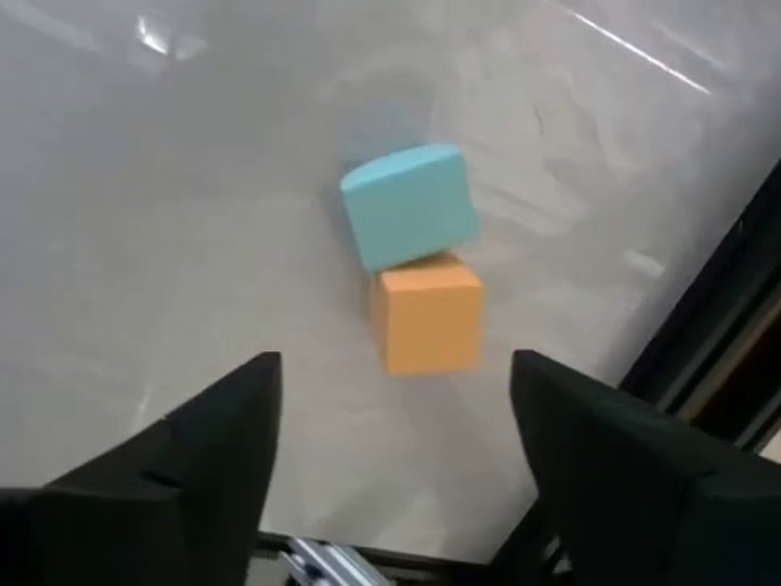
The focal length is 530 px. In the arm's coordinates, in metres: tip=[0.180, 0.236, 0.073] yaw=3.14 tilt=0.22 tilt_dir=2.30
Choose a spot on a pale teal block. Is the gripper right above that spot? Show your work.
Pale teal block: pixel (409, 199)
Spot straight below the gripper: (364, 247)
Gap right in the image: about 0.014 m
Gap up in the image: about 0.014 m
Image right, in the arm's axes = (cos(yaw), sin(yaw)) = (cos(3.14), sin(3.14)) = (-1.000, 0.002)
Image up, in the arm's axes = (-sin(yaw), cos(yaw)) = (-0.002, -1.000)
Move = gap right * image right + gap up * image up = 0.014 * (-1.000, 0.002) + 0.014 * (-0.002, -1.000) = (-0.014, -0.014) m
New position = tip + move = (0.180, 0.236) + (-0.014, -0.014) = (0.166, 0.222) m
Distance to move = sqrt((-0.014)^2 + (-0.014)^2) = 0.01980 m
Lined up (within 0.02 m)? 0.01980 < 0.02, so yes
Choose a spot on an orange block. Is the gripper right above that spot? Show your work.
Orange block: pixel (430, 319)
Spot straight below the gripper: (364, 247)
Gap right in the image: about 0.019 m
Gap up in the image: about -0.021 m
Image right, in the arm's axes = (cos(yaw), sin(yaw)) = (cos(3.14), sin(3.14)) = (-1.000, 0.002)
Image up, in the arm's axes = (-sin(yaw), cos(yaw)) = (-0.002, -1.000)
Move = gap right * image right + gap up * image up = 0.019 * (-1.000, 0.002) + (-0.021) * (-0.002, -1.000) = (-0.019, 0.021) m
New position = tip + move = (0.180, 0.236) + (-0.019, 0.021) = (0.161, 0.257) m
Distance to move = sqrt((-0.019)^2 + 0.021^2) = 0.028 m
Lined up (within 0.02 m)? 0.028 >= 0.02, so no
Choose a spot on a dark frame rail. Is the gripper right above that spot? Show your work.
Dark frame rail: pixel (754, 310)
Spot straight below the gripper: (364, 247)
Gap right in the image: about 0.152 m
Gap up in the image: about -0.037 m
Image right, in the arm's axes = (cos(yaw), sin(yaw)) = (cos(3.14), sin(3.14)) = (-1.000, 0.002)
Image up, in the arm's axes = (-sin(yaw), cos(yaw)) = (-0.002, -1.000)
Move = gap right * image right + gap up * image up = 0.152 * (-1.000, 0.002) + (-0.037) * (-0.002, -1.000) = (-0.152, 0.037) m
New position = tip + move = (0.180, 0.236) + (-0.152, 0.037) = (0.028, 0.273) m
Distance to move = sqrt((-0.152)^2 + 0.037^2) = 0.156 m
Lined up (within 0.02 m)? 0.156 >= 0.02, so no
